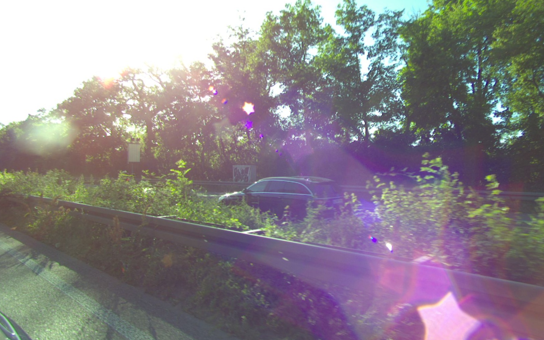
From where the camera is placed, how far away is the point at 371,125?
2165 centimetres

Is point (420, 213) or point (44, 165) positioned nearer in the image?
point (420, 213)

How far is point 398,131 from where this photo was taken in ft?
78.0

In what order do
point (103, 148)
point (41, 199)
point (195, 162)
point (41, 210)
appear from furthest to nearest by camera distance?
point (103, 148) → point (195, 162) → point (41, 199) → point (41, 210)

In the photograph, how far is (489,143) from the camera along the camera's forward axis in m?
16.7

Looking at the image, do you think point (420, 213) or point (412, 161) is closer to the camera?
point (420, 213)

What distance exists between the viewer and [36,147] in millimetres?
71056

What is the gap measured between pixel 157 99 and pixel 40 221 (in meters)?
29.3

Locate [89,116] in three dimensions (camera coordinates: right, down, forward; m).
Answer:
(-24.24, -6.99, 47.45)

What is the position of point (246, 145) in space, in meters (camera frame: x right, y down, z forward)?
(-2.27, -2.22, 31.60)

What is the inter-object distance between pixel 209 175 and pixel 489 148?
25.8 meters

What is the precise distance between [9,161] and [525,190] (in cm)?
9076

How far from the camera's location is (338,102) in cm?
1845

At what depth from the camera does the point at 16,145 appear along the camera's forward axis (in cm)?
7338

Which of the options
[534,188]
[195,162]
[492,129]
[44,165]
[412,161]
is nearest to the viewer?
[534,188]

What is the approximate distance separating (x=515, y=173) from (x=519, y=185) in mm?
786

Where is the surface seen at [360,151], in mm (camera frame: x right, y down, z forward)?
(5539, -1135, 21442)

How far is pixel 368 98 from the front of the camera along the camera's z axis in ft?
63.0

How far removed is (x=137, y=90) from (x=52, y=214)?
39.1 metres

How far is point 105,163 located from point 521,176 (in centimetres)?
4937

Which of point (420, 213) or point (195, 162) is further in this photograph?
point (195, 162)

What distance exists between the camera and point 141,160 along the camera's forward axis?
42.6m

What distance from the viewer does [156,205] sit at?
734 centimetres
